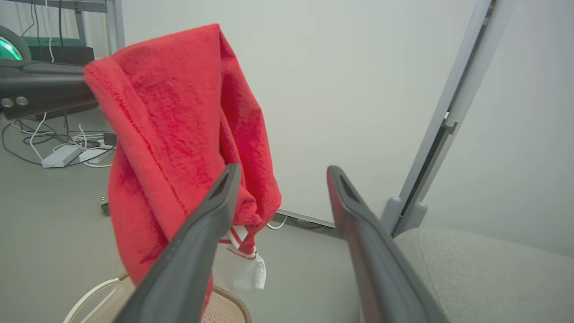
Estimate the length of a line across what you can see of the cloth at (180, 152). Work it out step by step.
Real size ~ 10.8 cm
Opposite edges: (111, 169), (266, 133)
Size in pixels = sqrt((266 - 111)**2 + (169 - 133)**2) = 159 px
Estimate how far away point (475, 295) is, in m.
0.272
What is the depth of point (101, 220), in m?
0.745
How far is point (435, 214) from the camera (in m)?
0.683
